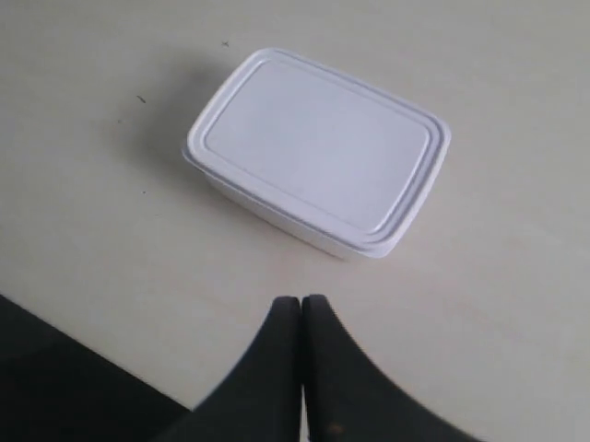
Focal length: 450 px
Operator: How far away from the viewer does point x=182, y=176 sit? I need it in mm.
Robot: approximately 422 mm
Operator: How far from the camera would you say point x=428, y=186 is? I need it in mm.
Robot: approximately 340 mm
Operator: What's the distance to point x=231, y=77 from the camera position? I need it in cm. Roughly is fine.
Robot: approximately 39 cm
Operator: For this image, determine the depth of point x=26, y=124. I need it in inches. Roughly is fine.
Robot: approximately 18 in
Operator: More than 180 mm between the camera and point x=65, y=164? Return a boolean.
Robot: true
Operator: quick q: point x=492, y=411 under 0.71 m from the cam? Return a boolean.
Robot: true
